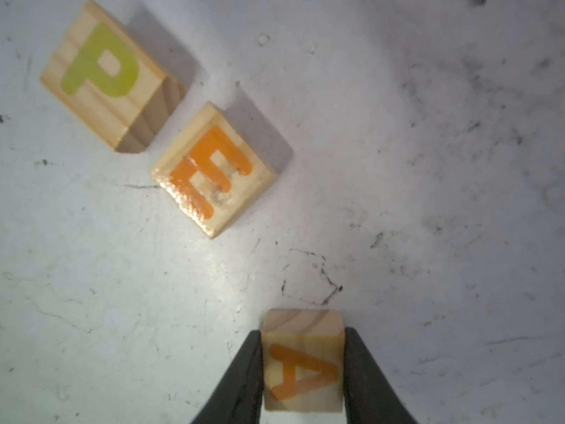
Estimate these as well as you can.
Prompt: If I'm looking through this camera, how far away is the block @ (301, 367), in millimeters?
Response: roughly 87 millimeters

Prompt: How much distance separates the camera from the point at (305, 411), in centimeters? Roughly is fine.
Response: roughly 9 centimeters

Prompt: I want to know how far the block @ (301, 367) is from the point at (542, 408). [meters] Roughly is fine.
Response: roughly 0.11 meters

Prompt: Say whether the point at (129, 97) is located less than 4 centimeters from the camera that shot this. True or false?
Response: false

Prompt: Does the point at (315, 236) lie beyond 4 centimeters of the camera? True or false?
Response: true

